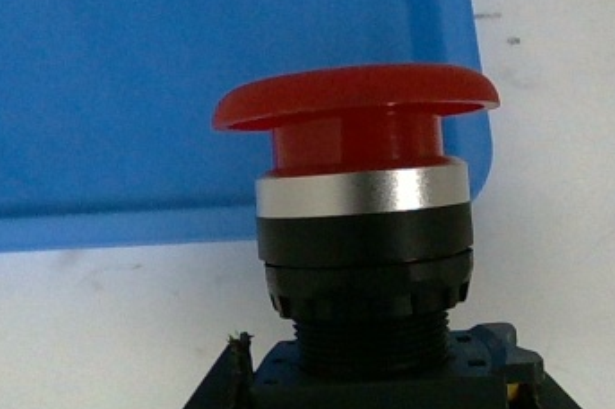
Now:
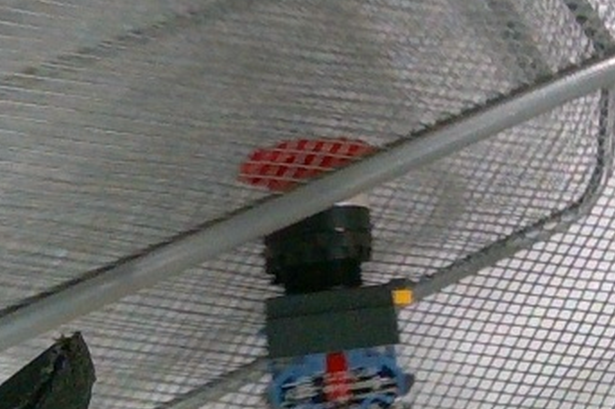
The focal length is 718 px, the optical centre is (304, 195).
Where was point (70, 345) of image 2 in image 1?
on the gripper
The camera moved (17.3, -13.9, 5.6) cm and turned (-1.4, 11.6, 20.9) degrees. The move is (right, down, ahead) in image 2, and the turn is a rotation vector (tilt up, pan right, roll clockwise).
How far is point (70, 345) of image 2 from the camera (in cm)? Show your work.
Same point in image 1: it moves with the camera, so can't triangulate
Estimated depth ~ 9.6 cm
